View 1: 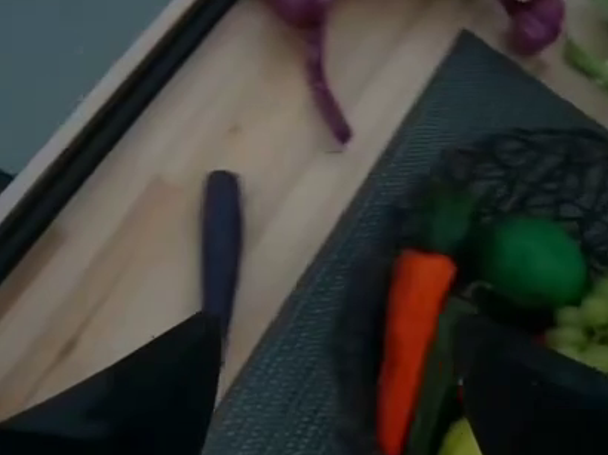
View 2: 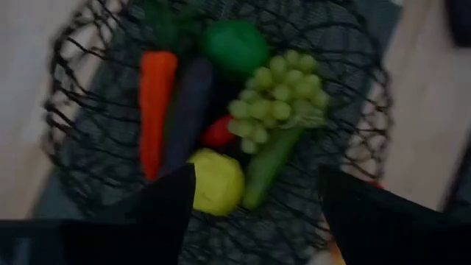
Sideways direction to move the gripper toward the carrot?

left

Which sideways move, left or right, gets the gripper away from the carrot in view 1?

left

